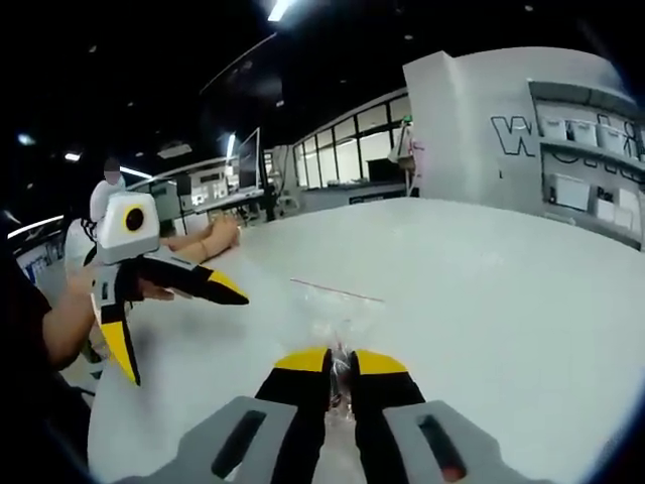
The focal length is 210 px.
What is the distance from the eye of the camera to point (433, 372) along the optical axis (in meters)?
0.13

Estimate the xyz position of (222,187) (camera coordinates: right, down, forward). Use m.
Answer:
(-2.906, -1.659, 4.792)

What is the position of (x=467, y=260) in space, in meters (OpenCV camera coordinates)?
(0.219, 0.016, 0.305)

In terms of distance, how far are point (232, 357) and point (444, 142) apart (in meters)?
2.65

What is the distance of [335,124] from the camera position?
4.25m

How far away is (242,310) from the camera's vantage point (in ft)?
0.80

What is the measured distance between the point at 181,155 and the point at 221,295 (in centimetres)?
586.6

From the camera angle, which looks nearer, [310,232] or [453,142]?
[310,232]

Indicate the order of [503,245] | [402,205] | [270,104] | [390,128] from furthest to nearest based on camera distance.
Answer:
[390,128]
[402,205]
[270,104]
[503,245]

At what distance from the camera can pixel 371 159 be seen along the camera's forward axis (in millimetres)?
3784

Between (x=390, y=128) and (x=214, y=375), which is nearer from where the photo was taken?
(x=214, y=375)

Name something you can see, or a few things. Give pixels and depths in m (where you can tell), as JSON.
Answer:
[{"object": "white bench", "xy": [504, 304], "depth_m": 0.184}, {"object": "resealable bag", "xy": [338, 318]}]

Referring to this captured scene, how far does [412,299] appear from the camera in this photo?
0.756ft

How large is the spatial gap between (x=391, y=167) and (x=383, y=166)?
0.19m

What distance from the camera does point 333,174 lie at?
4.86m

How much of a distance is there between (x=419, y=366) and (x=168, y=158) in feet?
19.93

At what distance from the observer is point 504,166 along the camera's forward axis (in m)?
1.55

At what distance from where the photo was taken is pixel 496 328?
154 mm
